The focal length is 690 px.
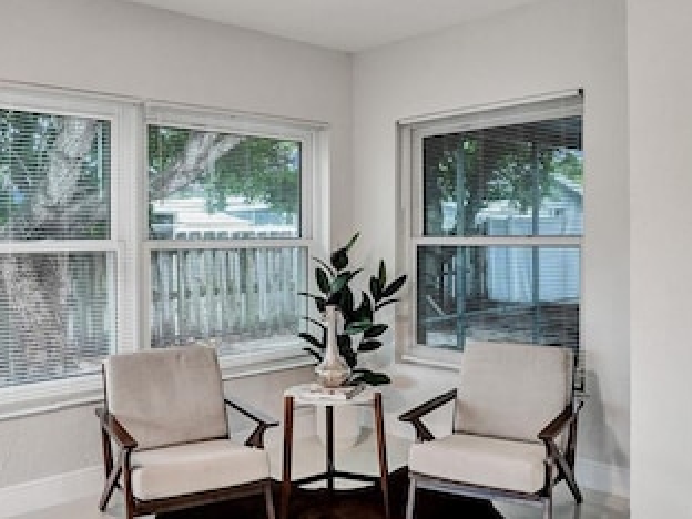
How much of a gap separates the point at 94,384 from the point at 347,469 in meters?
1.55

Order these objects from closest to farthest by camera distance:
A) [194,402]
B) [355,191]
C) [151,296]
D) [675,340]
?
[675,340]
[194,402]
[151,296]
[355,191]

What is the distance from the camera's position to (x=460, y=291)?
4.53m

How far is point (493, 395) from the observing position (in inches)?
140

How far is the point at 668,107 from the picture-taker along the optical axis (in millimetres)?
2782

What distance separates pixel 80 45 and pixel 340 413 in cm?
291

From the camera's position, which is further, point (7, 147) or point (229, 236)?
point (229, 236)

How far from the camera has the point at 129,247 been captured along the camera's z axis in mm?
3987

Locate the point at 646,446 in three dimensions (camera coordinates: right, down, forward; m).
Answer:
(1.25, 0.77, 2.89)

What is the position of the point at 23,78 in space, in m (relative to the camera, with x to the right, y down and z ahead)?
(-1.65, -0.93, 3.48)

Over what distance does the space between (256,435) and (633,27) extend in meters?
2.53

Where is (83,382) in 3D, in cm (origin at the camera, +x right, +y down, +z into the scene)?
(-146, 68, 386)

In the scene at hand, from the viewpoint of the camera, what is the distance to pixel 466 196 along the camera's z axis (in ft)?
14.6

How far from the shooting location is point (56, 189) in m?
3.74

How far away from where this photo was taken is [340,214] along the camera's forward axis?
4967mm

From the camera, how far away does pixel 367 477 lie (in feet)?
12.4

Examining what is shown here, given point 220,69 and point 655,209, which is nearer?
point 655,209

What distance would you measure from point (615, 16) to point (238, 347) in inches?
118

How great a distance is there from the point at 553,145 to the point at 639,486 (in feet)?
6.37

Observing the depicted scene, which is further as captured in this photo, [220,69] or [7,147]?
[220,69]

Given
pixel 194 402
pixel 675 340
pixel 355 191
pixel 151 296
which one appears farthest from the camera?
pixel 355 191

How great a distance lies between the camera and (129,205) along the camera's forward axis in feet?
13.1

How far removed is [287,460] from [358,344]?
1287 mm
